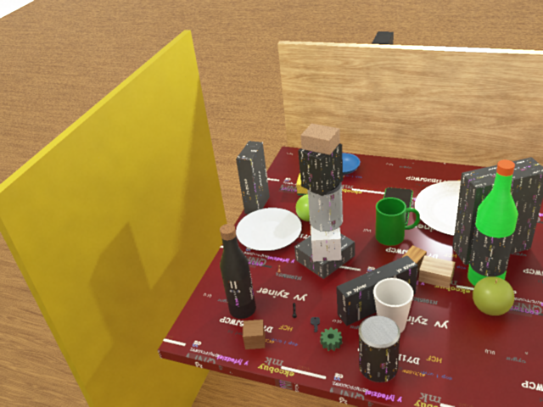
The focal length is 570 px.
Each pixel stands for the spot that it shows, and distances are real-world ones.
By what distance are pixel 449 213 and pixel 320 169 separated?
0.467m

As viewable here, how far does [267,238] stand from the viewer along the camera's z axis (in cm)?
142.7

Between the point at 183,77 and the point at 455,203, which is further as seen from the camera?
the point at 183,77

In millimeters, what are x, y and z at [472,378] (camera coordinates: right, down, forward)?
(374, 327, 1058)

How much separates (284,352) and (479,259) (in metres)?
0.451

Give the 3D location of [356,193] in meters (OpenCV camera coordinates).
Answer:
(0.232, -0.027, 1.546)

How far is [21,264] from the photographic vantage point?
114.6cm

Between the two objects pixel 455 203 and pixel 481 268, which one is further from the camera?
pixel 455 203

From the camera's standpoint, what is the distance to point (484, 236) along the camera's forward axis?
1.150 metres

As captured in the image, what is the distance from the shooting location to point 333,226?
125.2 cm

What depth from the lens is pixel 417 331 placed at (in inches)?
45.50

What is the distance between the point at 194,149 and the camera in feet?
5.823

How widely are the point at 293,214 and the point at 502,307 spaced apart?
55.8 centimetres

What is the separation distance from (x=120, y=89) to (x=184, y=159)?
0.389 meters

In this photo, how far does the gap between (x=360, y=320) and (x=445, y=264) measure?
0.767ft

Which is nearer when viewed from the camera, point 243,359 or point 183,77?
point 243,359

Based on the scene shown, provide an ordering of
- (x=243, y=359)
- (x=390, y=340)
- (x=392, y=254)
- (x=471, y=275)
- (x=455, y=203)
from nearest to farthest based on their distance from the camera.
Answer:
(x=390, y=340) → (x=243, y=359) → (x=471, y=275) → (x=392, y=254) → (x=455, y=203)

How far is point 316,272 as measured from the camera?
131.0 cm

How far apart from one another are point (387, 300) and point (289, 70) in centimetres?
81.6

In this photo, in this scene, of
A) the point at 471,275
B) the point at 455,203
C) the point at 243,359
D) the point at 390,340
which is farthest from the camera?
the point at 455,203

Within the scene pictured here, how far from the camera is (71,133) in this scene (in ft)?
4.022

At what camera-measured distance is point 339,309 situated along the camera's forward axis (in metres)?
1.188

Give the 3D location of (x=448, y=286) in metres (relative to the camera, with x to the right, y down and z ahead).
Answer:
(0.386, 0.181, 1.238)
